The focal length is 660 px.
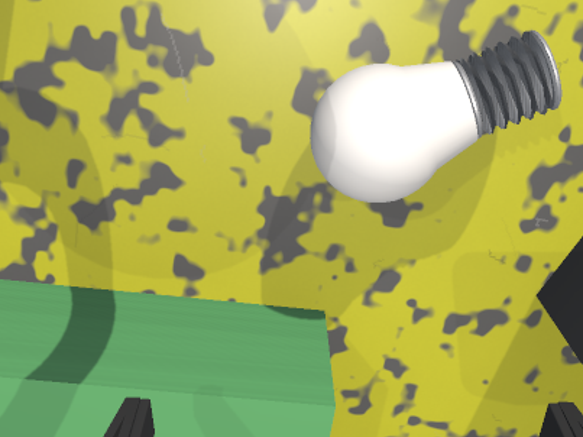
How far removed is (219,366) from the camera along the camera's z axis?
14.6 centimetres

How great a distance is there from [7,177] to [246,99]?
0.060 metres

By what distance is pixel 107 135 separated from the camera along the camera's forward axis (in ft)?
0.506

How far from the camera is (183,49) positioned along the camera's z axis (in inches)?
5.78

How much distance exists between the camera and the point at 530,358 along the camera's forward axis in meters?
0.181

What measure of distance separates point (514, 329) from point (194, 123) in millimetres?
100

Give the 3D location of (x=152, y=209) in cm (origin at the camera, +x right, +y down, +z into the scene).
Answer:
(-3.4, -0.2, 16.2)

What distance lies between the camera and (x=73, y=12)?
0.143 metres

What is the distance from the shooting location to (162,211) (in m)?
0.162

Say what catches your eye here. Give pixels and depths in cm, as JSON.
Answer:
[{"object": "block", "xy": [42, 389], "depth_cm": 13.6}, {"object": "bulb", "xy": [426, 115], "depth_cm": 12.8}]

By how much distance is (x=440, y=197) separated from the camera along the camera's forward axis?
162mm

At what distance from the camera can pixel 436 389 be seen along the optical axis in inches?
7.30

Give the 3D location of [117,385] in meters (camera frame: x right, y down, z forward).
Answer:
(-0.036, 0.035, 0.136)
